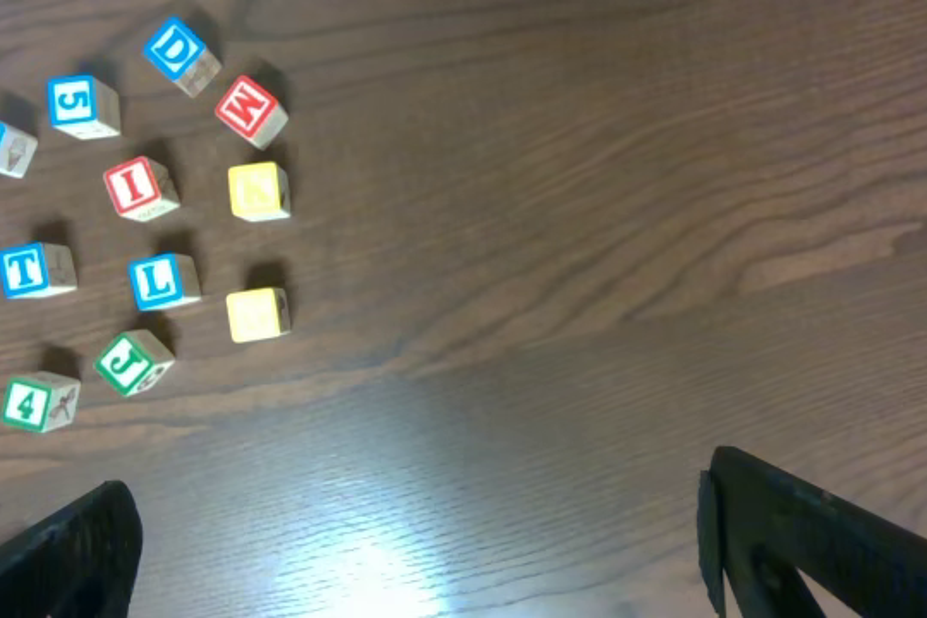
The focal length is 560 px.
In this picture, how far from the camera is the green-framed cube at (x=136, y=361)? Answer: 351 mm
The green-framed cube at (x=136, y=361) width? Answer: 38 mm
